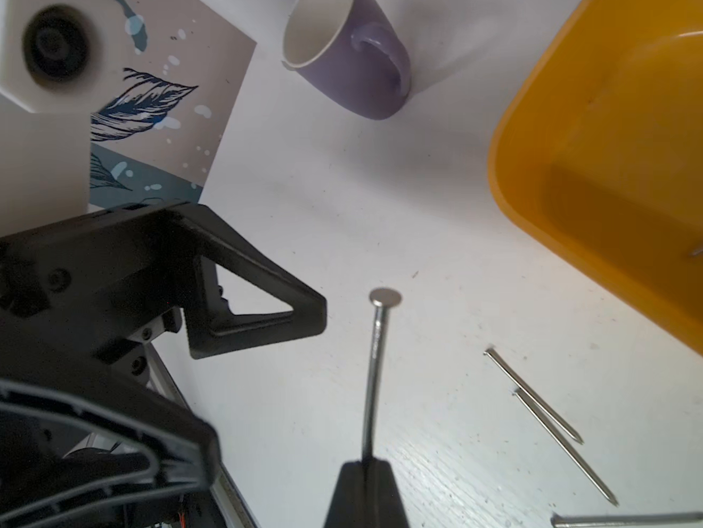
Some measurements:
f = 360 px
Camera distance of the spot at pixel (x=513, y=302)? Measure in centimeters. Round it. 25 cm.
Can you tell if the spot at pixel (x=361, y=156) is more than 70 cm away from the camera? No.
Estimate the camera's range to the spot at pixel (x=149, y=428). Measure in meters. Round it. 0.07 m.
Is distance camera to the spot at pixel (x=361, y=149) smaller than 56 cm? Yes.
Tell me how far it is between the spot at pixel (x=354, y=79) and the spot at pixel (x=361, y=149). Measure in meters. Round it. 0.08 m.
